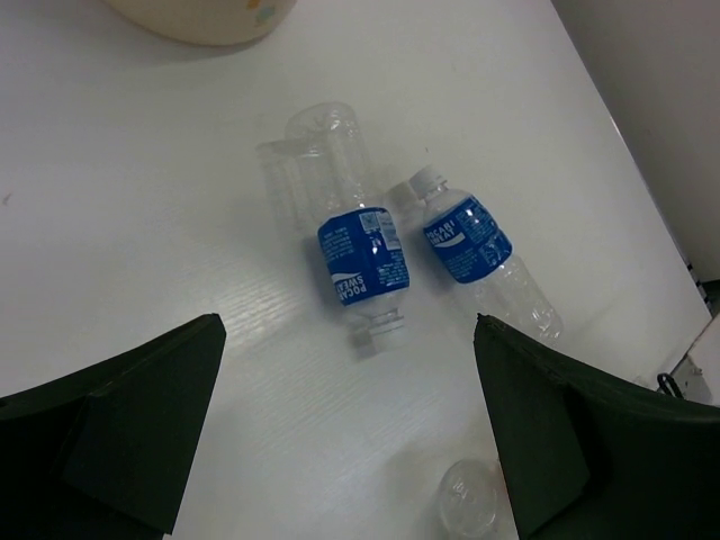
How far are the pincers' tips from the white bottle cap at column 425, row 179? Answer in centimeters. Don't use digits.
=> Thirty centimetres
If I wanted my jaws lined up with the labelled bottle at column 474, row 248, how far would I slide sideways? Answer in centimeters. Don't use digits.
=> Eleven centimetres to the right
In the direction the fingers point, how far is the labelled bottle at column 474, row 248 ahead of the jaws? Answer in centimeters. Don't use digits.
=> Twenty centimetres
